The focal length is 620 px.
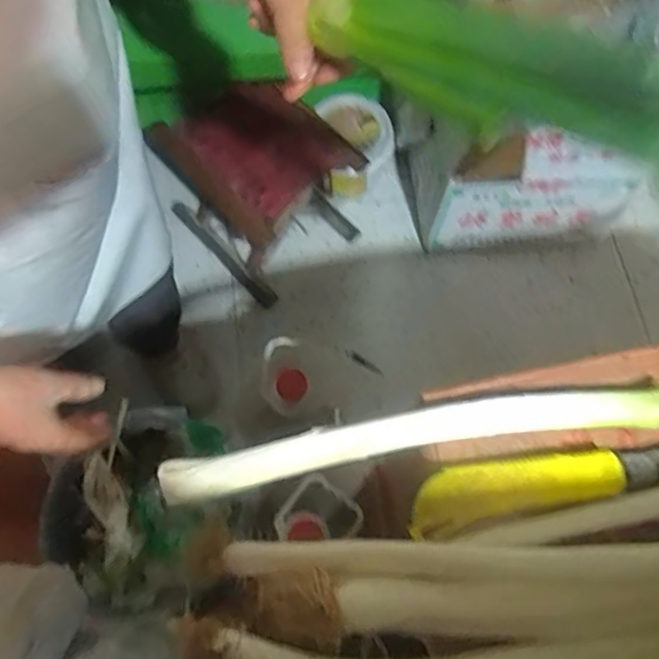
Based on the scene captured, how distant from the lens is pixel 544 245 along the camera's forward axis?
1.28 metres

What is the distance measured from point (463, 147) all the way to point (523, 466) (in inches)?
27.23

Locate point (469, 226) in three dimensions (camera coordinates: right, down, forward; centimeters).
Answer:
(26.0, -19.2, 114.8)

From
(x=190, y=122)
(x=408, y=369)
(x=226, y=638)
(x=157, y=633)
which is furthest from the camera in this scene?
(x=408, y=369)

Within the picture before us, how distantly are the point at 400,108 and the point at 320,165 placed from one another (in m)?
0.25

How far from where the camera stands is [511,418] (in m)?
0.42

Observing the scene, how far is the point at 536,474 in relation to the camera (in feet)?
1.32

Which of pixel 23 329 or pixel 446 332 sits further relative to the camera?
pixel 446 332

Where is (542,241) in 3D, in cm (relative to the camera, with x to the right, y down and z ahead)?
(44.1, -18.2, 127.8)

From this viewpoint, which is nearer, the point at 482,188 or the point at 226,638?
the point at 226,638

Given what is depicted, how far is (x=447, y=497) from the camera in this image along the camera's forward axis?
397 millimetres

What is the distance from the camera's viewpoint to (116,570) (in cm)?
77.4

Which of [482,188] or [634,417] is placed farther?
[482,188]

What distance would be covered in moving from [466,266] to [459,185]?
0.25m

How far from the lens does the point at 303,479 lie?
77.0 cm

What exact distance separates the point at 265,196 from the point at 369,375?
0.37m

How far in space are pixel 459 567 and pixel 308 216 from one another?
0.97 m

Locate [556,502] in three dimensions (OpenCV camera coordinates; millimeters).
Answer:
(145, 111, 395)

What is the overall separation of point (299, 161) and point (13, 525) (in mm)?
767

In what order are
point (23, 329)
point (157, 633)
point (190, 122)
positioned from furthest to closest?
1. point (190, 122)
2. point (23, 329)
3. point (157, 633)

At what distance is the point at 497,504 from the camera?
15.50 inches

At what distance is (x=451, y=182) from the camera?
1043 millimetres

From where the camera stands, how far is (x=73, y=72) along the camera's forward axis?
0.35 metres
